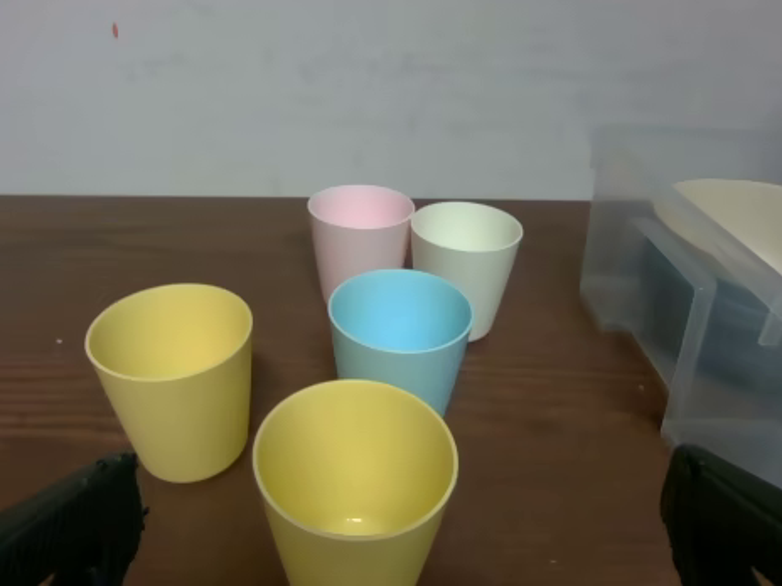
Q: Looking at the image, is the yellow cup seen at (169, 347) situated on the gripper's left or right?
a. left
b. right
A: a. left
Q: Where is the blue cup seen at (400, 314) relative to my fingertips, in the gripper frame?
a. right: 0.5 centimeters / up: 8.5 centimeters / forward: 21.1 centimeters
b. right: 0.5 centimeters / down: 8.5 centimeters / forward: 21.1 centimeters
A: b. right: 0.5 centimeters / down: 8.5 centimeters / forward: 21.1 centimeters
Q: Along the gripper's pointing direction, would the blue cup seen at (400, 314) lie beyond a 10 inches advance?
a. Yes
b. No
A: b. No
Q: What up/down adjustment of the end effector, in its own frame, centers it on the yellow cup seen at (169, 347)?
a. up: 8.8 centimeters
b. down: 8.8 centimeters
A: b. down: 8.8 centimeters
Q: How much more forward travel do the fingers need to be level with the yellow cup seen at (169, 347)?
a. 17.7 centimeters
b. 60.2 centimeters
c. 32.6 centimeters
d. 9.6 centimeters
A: a. 17.7 centimeters
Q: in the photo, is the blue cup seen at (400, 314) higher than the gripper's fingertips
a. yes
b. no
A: a. yes
